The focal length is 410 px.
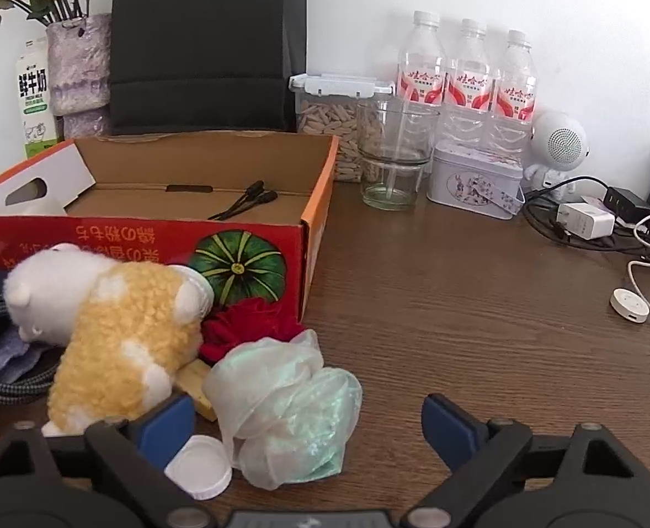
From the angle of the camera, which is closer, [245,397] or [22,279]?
[245,397]

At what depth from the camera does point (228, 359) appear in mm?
161

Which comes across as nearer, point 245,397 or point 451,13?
point 245,397

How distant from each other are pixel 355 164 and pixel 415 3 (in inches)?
9.88

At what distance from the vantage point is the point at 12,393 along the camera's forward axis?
153 mm

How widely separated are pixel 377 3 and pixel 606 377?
0.509 m

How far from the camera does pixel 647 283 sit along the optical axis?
34.0cm

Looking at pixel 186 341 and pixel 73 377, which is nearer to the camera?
pixel 73 377

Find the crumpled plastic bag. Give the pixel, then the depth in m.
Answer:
[289,410], 0.143 m

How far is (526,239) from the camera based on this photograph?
1.311ft

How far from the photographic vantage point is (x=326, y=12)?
0.490 m

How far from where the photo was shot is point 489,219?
434mm

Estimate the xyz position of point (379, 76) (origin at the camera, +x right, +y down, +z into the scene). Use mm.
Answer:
(76, -260, 524)

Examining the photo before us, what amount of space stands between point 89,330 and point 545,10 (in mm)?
616

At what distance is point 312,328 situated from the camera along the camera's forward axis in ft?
0.842

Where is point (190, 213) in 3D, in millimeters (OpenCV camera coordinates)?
(-134, -52, 396)

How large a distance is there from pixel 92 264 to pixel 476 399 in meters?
0.220

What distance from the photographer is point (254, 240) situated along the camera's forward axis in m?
0.222
